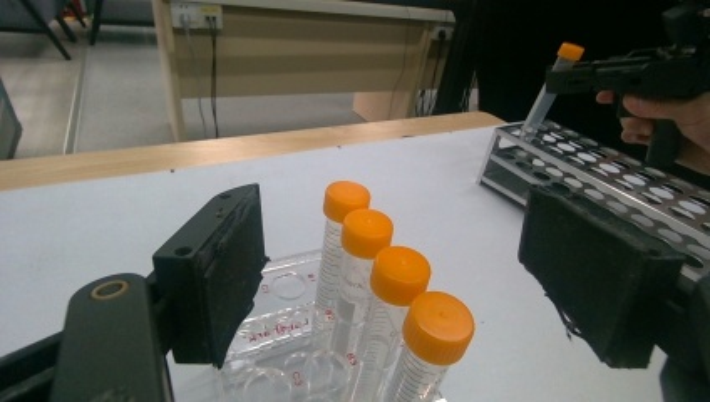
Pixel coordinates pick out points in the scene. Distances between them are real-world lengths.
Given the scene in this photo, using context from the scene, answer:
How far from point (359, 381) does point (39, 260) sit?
0.841ft

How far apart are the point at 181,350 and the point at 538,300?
11.51 inches

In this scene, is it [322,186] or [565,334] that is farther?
[322,186]

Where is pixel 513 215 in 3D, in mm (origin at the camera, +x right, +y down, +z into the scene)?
(172, 15, 393)

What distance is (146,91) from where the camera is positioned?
2369mm

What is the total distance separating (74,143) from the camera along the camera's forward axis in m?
1.718

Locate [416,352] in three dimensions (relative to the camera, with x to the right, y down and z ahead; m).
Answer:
(0.019, 0.047, 0.113)

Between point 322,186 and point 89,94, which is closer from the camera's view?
point 322,186

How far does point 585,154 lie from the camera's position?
0.372m

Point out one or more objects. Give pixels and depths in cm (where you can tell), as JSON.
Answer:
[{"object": "clear rack", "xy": [288, 334]}, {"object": "tube", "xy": [540, 109], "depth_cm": 39.0}]

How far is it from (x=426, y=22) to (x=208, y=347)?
1884 millimetres

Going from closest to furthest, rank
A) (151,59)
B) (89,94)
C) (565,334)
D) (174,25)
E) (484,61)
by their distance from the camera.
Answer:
1. (565,334)
2. (174,25)
3. (484,61)
4. (89,94)
5. (151,59)

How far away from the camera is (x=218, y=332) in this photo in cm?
7.0

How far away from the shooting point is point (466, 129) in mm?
642

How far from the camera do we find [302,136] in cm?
53.3

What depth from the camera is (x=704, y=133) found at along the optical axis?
0.322m

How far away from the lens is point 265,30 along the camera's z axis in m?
1.439

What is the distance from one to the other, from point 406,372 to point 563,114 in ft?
4.315
